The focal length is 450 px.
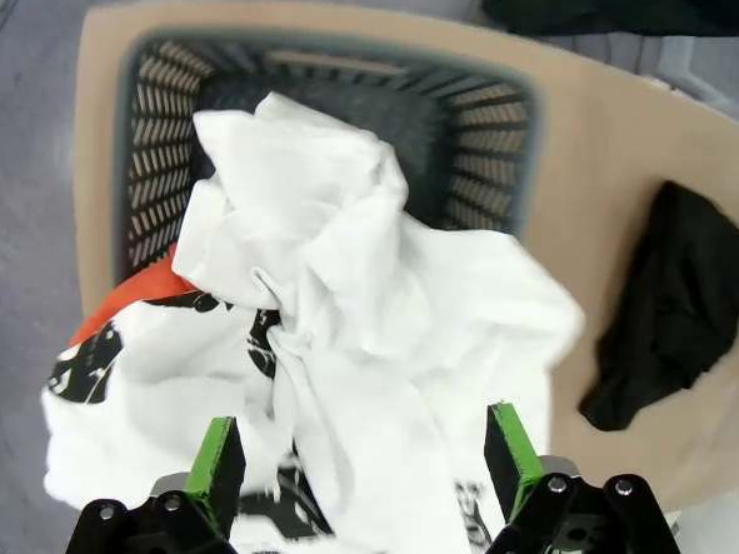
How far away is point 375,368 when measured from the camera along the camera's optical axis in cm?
20.4

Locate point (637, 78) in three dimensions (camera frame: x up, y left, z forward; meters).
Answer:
(0.182, -0.246, 0.336)

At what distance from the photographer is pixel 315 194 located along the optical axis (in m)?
0.223

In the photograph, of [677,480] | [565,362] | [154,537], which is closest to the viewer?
[154,537]

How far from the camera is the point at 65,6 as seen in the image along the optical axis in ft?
3.082

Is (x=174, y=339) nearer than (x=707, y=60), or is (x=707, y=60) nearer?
(x=174, y=339)

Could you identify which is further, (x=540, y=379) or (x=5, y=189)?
(x=5, y=189)

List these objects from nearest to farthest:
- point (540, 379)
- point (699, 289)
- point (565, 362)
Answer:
point (540, 379) < point (699, 289) < point (565, 362)

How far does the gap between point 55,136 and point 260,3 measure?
1170mm

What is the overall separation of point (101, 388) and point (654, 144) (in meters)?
0.473

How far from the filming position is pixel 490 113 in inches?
10.67

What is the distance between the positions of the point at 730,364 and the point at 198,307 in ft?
2.130

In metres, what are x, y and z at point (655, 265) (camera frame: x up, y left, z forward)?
(0.010, -0.258, 0.352)

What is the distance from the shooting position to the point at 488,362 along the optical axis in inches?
8.44

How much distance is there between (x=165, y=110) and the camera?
0.806 ft

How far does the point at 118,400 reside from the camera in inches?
6.49

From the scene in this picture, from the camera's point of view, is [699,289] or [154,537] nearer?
[154,537]

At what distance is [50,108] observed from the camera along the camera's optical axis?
103.8cm

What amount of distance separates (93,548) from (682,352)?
500 mm

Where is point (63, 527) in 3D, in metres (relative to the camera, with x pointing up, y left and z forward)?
(-1.192, 1.450, 1.560)

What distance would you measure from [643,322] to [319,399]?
32.5 cm

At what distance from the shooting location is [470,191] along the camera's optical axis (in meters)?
0.304

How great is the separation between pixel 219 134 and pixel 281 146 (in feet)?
0.107
